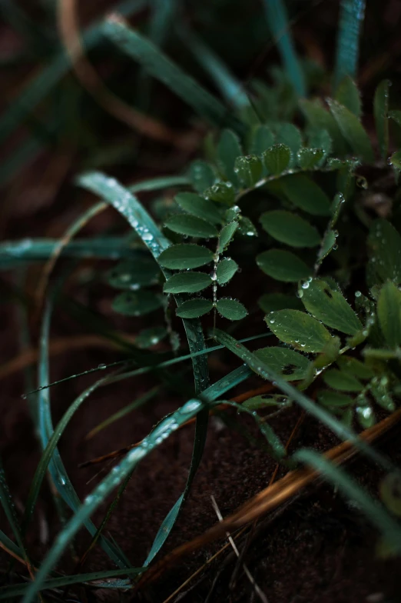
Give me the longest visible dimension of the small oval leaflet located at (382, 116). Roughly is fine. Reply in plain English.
Judging from the image, the small oval leaflet located at (382, 116) is about 18 mm long.

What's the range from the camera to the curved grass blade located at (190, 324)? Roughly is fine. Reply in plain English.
The curved grass blade located at (190, 324) has a depth from the camera of 169 mm.

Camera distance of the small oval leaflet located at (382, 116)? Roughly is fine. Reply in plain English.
The image puts the small oval leaflet located at (382, 116) at a depth of 171 mm.

